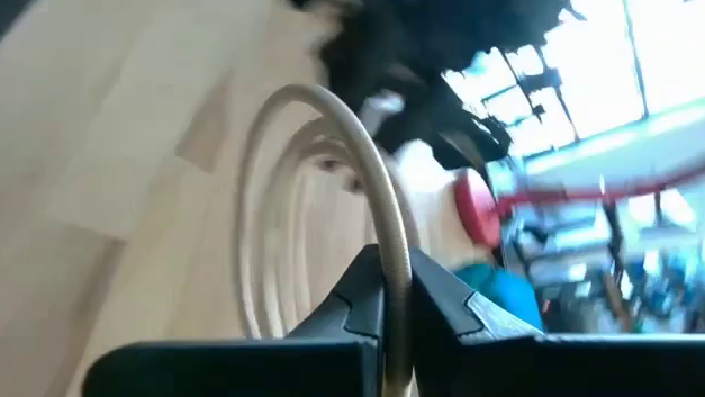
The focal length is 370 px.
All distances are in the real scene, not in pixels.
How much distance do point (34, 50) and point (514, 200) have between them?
68.2 cm

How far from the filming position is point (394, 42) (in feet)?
0.609

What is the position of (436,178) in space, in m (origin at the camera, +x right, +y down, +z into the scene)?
(0.152, -0.037, 0.651)

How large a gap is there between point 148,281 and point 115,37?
15.8 cm

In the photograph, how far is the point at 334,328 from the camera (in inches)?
2.36

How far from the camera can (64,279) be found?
18.0 centimetres

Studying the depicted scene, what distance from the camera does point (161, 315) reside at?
21.2 centimetres

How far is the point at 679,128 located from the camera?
2476 millimetres

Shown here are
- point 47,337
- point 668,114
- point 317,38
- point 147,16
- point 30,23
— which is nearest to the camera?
point 47,337

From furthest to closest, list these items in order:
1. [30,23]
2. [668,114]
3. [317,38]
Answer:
[668,114], [317,38], [30,23]

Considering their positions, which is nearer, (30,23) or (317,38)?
(30,23)

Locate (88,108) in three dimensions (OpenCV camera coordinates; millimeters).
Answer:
(-152, -52, 211)

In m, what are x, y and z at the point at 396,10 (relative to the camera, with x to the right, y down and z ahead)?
(0.022, -0.094, 0.181)

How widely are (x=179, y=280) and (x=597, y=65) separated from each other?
9.939 ft

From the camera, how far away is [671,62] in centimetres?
230.0

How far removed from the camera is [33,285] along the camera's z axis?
6.72 inches

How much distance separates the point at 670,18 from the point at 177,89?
304.6 centimetres

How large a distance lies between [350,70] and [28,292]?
0.185 meters

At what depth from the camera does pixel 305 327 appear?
61mm

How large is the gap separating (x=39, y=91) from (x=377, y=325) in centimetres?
22.9

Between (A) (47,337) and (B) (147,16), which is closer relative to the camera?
(A) (47,337)

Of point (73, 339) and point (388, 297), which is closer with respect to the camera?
point (388, 297)

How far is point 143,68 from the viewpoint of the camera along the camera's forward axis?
246mm
